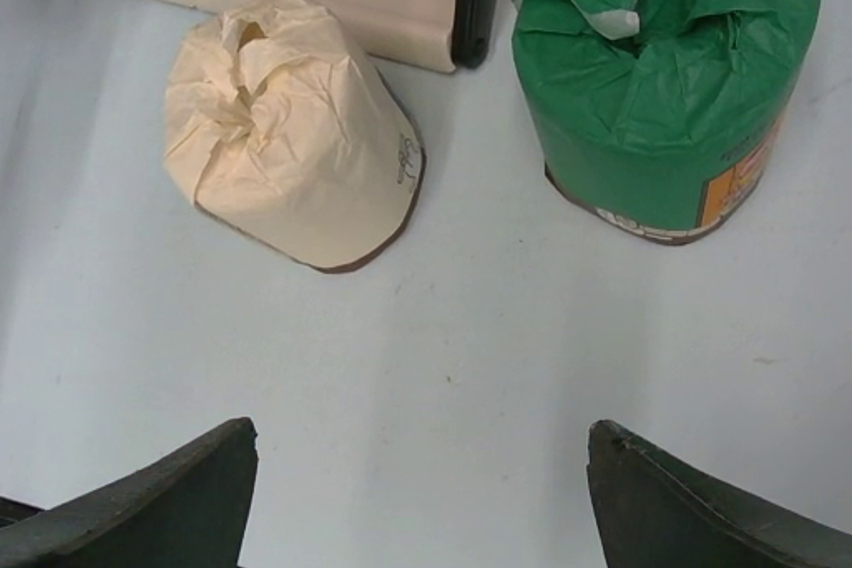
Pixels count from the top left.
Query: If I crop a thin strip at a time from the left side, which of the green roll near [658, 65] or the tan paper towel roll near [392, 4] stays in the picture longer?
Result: The green roll
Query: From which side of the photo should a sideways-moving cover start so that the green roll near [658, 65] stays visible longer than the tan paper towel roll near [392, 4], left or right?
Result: Left
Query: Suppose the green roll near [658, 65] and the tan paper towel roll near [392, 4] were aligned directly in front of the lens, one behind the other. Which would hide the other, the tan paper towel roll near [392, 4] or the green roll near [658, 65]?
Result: The green roll
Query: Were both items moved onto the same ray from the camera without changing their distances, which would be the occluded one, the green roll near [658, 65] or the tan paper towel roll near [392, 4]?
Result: The tan paper towel roll
